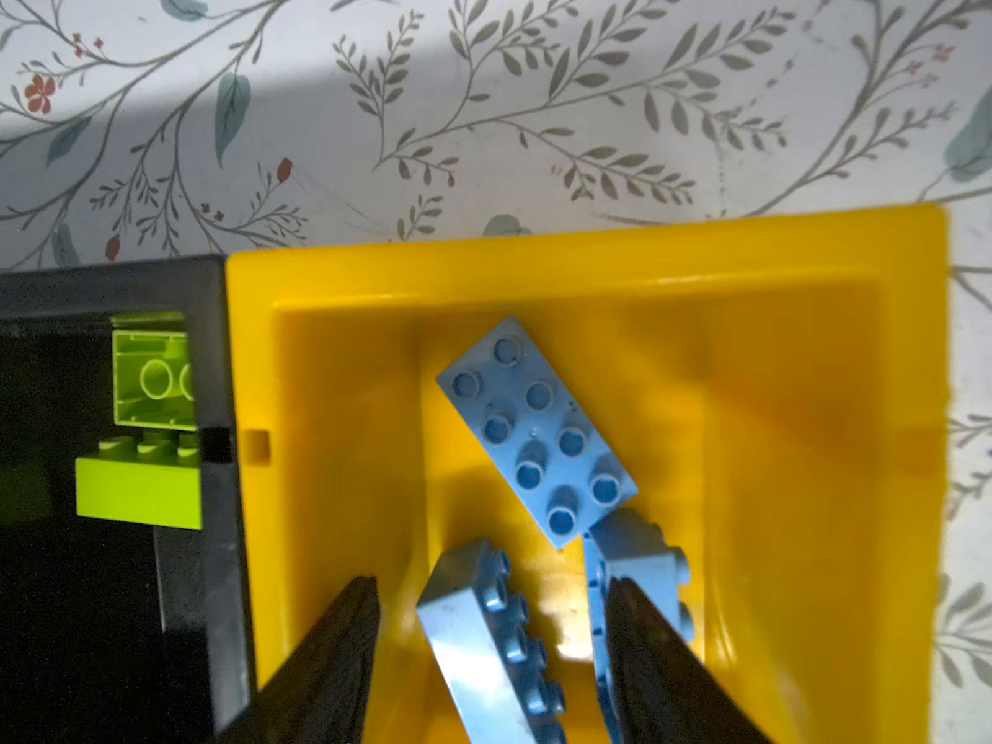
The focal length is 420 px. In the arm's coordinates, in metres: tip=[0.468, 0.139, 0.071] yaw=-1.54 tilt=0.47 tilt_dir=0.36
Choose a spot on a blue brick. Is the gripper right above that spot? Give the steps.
Blue brick: at (549, 453)
Where the gripper would land: (524, 513)
Gap right in the image: about 0.009 m
Gap up in the image: about 0.025 m
Image right, in the arm's axes = (cos(yaw), sin(yaw)) = (cos(-1.54), sin(-1.54)) = (0.031, -1.000)
Image up, in the arm's axes = (-sin(yaw), cos(yaw)) = (1.000, 0.031)
Move = gap right * image right + gap up * image up = 0.009 * (0.031, -1.000) + 0.025 * (1.000, 0.031) = (0.025, -0.008) m
Target = tip + move = (0.468, 0.139) + (0.025, -0.008) = (0.493, 0.131) m
Distance to move = sqrt(0.025^2 + (-0.008)^2) = 0.026 m
Lined up (within 0.02 m)? 0.026 >= 0.02, so no
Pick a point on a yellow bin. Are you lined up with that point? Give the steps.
Yellow bin: at (806, 365)
Where the gripper would land: (524, 513)
Gap right in the image: about 0.060 m
Gap up in the image: about 0.051 m
Image right, in the arm's axes = (cos(yaw), sin(yaw)) = (cos(-1.54), sin(-1.54)) = (0.031, -1.000)
Image up, in the arm's axes = (-sin(yaw), cos(yaw)) = (1.000, 0.031)
Move = gap right * image right + gap up * image up = 0.060 * (0.031, -1.000) + 0.051 * (1.000, 0.031) = (0.053, -0.058) m
Target = tip + move = (0.468, 0.139) + (0.053, -0.058) = (0.521, 0.081) m
Distance to move = sqrt(0.053^2 + (-0.058)^2) = 0.079 m
Lined up (within 0.02 m)? 0.079 >= 0.02, so no
